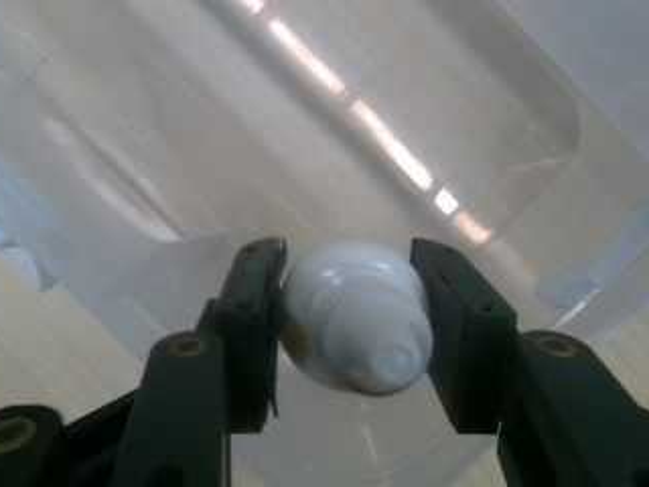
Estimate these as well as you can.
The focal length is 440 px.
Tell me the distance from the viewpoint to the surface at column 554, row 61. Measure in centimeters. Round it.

About 21 cm.

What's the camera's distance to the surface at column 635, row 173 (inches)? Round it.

About 9 in.

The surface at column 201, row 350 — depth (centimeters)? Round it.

About 7 cm.

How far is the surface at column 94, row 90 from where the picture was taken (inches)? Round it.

About 8 in.

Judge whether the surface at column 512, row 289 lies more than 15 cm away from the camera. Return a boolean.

True

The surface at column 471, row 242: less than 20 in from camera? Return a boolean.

True

